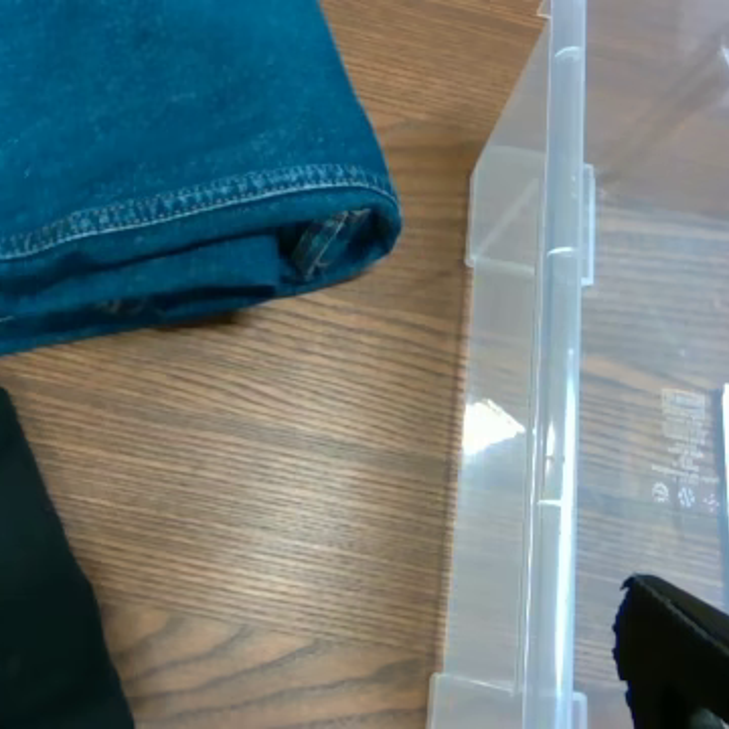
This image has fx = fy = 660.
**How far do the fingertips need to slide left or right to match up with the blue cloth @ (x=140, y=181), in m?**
0.06 meters to the left, more or less.

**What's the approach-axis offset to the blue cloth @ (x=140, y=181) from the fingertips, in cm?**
Approximately 20 centimeters.

